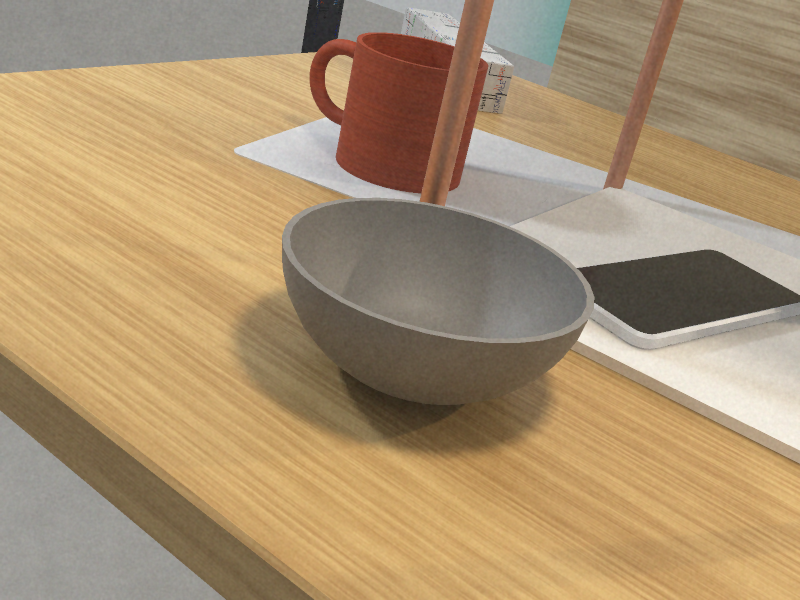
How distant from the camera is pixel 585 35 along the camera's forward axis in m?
1.205

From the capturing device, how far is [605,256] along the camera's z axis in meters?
0.536

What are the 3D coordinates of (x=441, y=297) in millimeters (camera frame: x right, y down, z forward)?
(19, -1, 431)

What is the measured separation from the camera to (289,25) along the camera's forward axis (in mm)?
5158

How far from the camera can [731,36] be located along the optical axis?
43.21 inches

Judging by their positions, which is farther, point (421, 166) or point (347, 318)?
point (421, 166)

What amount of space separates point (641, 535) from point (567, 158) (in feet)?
1.425

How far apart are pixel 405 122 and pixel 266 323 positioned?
7.93 inches

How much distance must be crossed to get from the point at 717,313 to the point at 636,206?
0.167 metres

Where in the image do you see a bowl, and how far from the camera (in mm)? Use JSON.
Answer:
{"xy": [431, 291], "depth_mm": 432}

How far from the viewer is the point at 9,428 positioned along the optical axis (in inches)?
67.51

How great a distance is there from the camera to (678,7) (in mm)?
601

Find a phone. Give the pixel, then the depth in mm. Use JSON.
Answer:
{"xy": [683, 297], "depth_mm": 484}

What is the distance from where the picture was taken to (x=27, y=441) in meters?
1.693

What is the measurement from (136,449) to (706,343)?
27.7 cm

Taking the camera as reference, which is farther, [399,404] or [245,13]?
[245,13]

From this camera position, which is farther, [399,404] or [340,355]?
[399,404]

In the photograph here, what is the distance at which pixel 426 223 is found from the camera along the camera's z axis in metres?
0.432

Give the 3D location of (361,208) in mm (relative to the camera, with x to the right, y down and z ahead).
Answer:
(-17, -40, 420)
